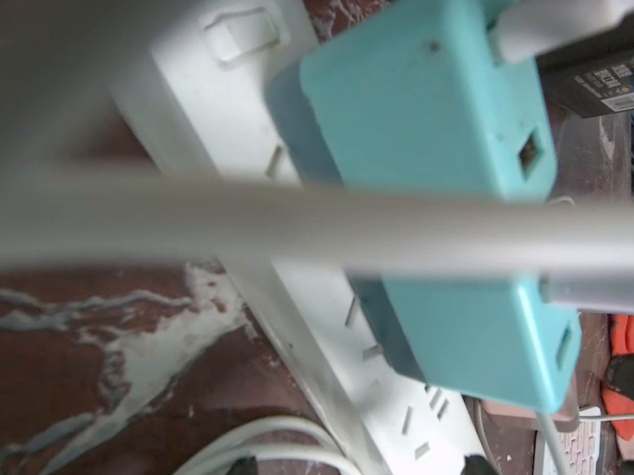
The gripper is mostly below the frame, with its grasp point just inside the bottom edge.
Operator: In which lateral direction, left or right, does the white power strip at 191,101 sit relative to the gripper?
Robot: left
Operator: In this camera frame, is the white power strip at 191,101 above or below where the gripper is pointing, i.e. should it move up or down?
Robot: up
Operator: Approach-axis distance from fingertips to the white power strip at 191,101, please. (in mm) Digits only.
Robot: 14
